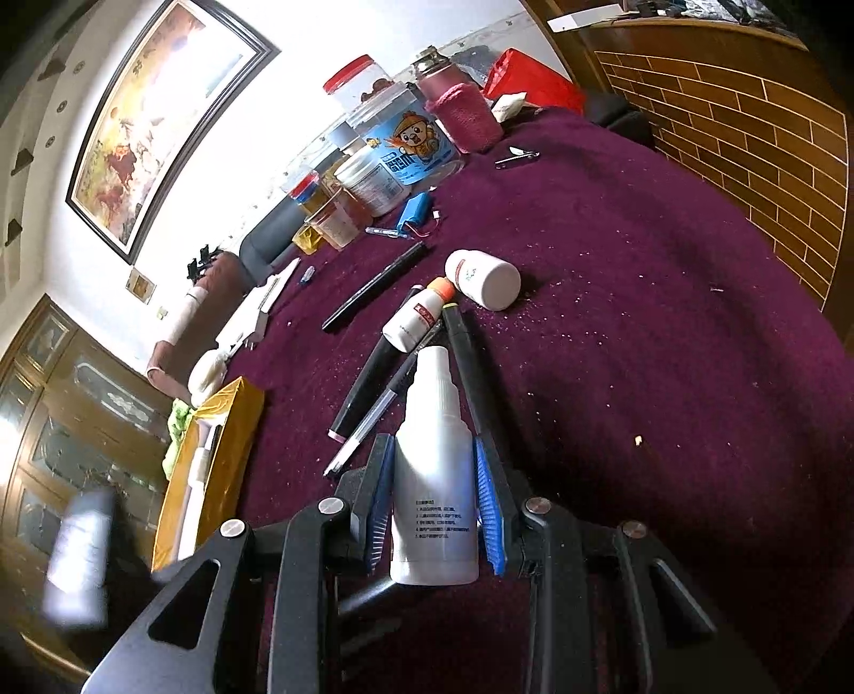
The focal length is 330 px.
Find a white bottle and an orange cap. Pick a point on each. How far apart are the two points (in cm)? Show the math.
White bottle: at (434, 526), depth ≈ 8.6 cm
Orange cap: at (440, 285), depth ≈ 24.3 cm
Offset across the image ≈ 10.5 cm
Depth offset = 24.3 - 8.6 = 15.7 cm
Distance = sqrt(offset across the image^2 + depth offset^2) = sqrt(10.5^2 + 15.7^2) = 18.9 cm
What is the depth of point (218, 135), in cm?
120.9
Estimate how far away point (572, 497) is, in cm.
12.7
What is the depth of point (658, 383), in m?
0.127
